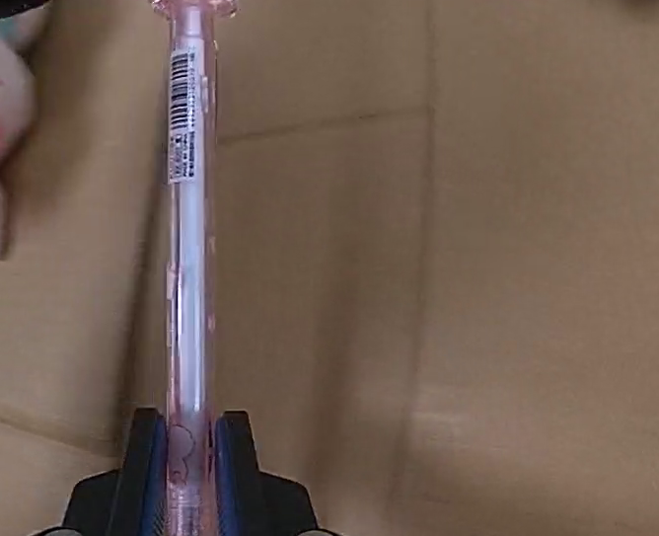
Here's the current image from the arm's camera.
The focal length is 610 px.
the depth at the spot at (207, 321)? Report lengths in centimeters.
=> 12 centimeters.
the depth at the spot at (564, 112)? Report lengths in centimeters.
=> 12 centimeters.
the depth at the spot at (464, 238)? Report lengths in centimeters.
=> 13 centimeters.
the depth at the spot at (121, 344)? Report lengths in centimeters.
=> 17 centimeters.
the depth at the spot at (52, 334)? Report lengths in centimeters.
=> 18 centimeters.
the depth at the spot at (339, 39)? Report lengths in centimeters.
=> 16 centimeters.
